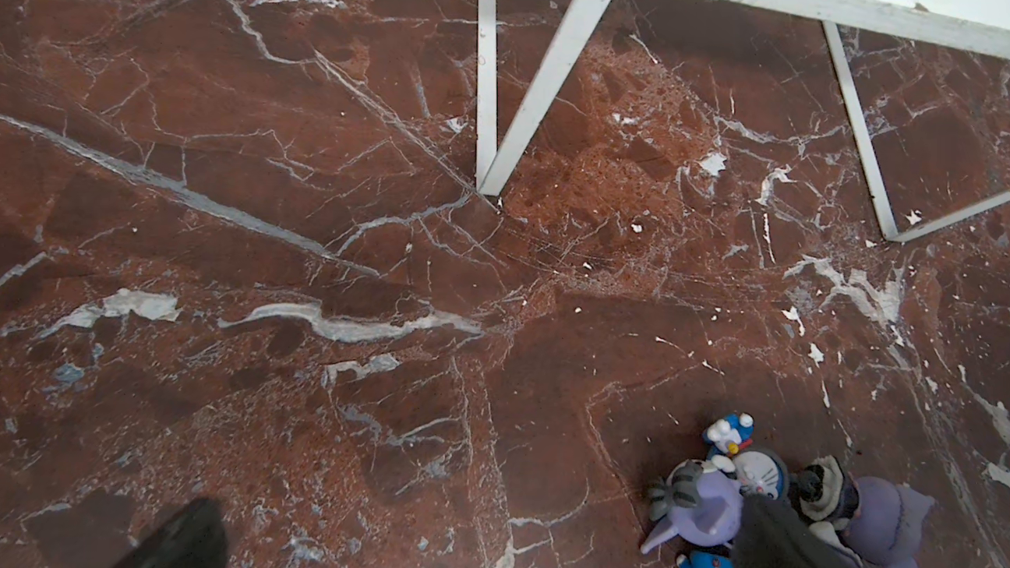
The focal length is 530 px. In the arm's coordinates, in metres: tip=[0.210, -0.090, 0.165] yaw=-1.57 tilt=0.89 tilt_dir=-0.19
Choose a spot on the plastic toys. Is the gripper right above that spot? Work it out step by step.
Plastic toys: pixel (714, 514)
Where the gripper would land: (394, 494)
Error right in the image ≈ 0.138 m
Error up in the image ≈ -0.009 m
Image right, in the arm's axes = (cos(yaw), sin(yaw)) = (cos(-1.57), sin(-1.57)) = (0.001, -1.000)
Image up, in the arm's axes = (-sin(yaw), cos(yaw)) = (1.000, 0.001)
Move = error right × image right + error up × image up = 0.138 × (0.001, -1.000) + (-0.009) × (1.000, 0.001) = (-0.009, -0.138) m
Goal = tip + move = (0.210, -0.090) + (-0.009, -0.138) = (0.201, -0.228) m
Length of the move = √((-0.009)² + (-0.138)²) = 0.138 m
Lined up (within 0.02 m)? 0.138 ≥ 0.02, so no
